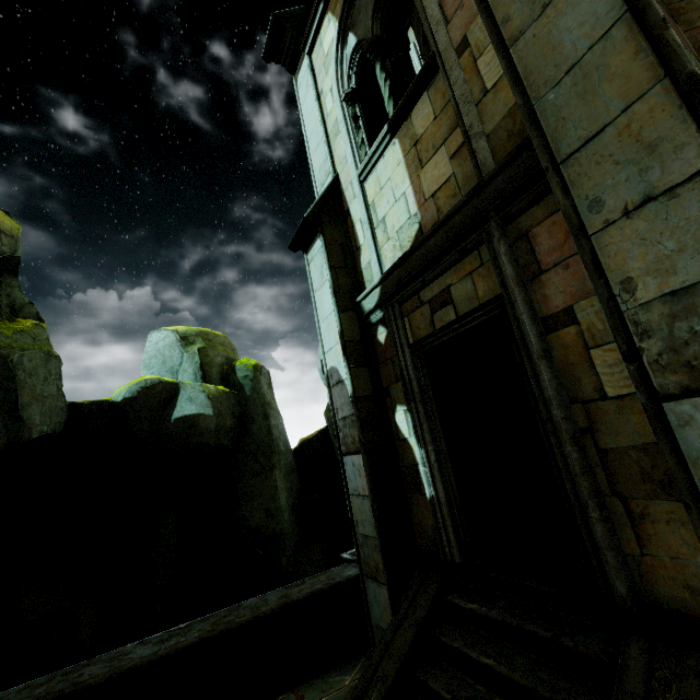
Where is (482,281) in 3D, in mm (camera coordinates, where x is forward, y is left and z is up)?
(3633, -1379, 710)

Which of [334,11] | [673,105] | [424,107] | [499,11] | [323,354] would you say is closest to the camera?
[673,105]

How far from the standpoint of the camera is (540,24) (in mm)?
2492

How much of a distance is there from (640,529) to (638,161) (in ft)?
8.09

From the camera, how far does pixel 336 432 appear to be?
18.1 feet

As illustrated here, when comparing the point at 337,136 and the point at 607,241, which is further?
the point at 337,136

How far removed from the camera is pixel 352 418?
16.7 ft

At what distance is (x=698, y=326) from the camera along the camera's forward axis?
182cm

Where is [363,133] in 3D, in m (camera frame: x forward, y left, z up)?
(5.79, -0.23, 3.57)

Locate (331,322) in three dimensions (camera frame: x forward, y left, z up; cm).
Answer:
(558, 29, 44)

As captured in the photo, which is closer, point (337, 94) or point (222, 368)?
point (337, 94)

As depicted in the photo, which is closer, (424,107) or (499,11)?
(499,11)

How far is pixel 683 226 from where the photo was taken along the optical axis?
1863 millimetres

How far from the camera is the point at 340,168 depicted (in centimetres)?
623

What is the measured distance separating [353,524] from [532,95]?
5.28m

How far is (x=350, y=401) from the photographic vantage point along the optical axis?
5.13 meters

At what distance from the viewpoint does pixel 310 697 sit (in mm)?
4320

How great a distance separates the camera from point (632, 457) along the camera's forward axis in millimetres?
2535

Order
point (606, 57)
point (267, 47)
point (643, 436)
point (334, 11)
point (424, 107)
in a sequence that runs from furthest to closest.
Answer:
point (267, 47) > point (334, 11) > point (424, 107) > point (643, 436) > point (606, 57)

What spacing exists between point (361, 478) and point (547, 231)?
3746mm

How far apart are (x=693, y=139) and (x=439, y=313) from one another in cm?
258

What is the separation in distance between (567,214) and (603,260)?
0.40 metres

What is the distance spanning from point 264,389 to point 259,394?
1.20 feet
